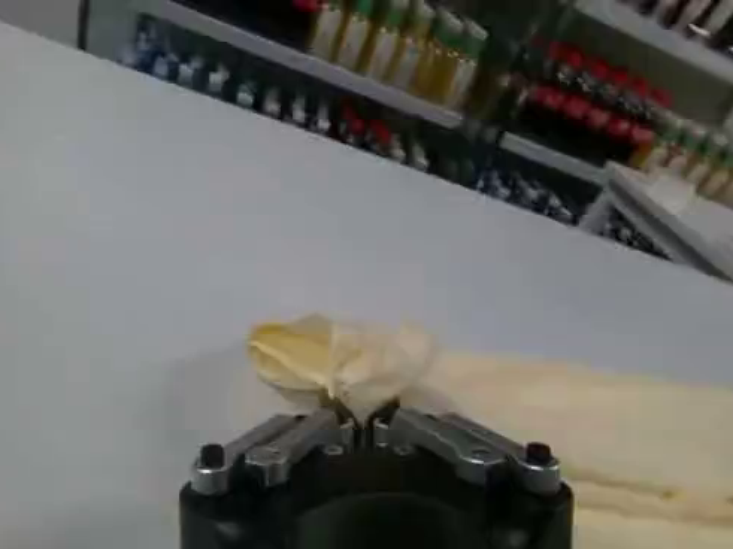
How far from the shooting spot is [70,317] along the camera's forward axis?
22.2 centimetres

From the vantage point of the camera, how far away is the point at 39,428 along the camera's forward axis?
176mm

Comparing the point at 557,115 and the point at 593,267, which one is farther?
the point at 557,115

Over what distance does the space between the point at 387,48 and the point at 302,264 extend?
1049 mm

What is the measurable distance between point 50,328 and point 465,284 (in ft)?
0.993

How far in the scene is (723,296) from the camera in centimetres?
68.8

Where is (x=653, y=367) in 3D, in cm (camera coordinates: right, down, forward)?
(24.0, 7.9, 42.9)

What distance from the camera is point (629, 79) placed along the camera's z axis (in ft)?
4.537

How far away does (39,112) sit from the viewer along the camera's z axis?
359mm

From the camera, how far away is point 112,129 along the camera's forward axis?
15.19 inches

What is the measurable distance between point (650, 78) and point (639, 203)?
2.396ft

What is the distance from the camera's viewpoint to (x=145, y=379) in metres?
0.213

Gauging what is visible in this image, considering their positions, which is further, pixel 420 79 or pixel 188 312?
pixel 420 79

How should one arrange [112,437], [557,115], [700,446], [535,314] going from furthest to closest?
1. [557,115]
2. [535,314]
3. [700,446]
4. [112,437]

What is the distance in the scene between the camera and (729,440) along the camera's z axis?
0.359 m

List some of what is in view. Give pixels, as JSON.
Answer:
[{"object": "shirt", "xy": [336, 358]}]

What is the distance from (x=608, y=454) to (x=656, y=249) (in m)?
1.492

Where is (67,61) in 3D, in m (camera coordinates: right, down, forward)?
(-0.290, -0.206, 0.456)
